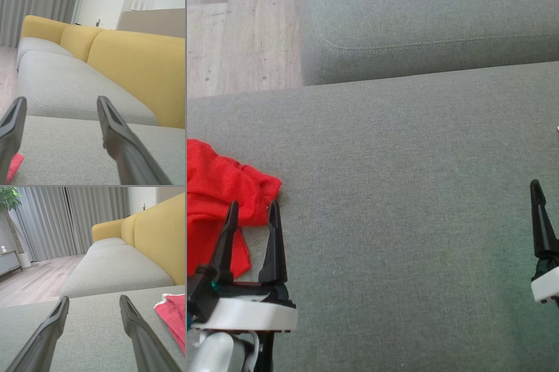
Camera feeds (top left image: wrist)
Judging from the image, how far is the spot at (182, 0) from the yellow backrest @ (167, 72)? 1.048 meters
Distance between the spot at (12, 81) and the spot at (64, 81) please 1.006 meters
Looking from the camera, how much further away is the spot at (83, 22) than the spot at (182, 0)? 1.280 meters
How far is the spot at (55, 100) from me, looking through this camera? 0.624 meters
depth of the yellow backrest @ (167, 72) 0.867 meters
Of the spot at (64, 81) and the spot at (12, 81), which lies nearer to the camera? The spot at (64, 81)
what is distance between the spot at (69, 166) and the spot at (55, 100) 0.361 meters
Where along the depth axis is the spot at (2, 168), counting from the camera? 0.063 meters
